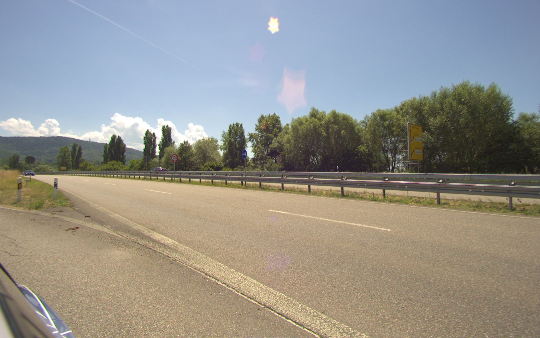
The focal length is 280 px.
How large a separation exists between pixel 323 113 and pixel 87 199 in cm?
3364

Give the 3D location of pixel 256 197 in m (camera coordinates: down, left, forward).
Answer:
(1.27, 0.42, 12.35)

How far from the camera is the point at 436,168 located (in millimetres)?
29318

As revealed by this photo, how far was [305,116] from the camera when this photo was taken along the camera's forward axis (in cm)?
4287

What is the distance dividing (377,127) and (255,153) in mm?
21473

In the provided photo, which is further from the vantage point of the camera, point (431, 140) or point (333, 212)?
point (431, 140)

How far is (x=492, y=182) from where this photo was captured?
9.05 metres

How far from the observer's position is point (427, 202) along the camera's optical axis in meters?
9.50

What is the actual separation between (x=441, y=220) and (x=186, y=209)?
7383 millimetres

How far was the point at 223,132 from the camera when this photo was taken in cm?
6341

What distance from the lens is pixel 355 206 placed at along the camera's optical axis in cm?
939

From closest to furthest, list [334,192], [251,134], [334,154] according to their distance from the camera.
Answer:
1. [334,192]
2. [334,154]
3. [251,134]

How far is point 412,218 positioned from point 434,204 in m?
3.09

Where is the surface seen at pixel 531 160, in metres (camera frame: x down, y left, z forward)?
(-0.63, -21.62, 22.85)

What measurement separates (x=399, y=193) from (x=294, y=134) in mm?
25394

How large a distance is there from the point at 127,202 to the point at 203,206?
3.70 meters

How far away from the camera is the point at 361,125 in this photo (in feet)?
121

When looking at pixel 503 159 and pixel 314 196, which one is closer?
pixel 314 196

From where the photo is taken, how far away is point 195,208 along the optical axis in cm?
967

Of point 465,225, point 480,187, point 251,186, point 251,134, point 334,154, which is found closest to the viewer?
point 465,225

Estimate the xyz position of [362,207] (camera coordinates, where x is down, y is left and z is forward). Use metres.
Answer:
(1.22, -3.12, 9.01)

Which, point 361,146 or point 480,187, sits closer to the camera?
point 480,187

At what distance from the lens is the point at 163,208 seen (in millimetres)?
9614
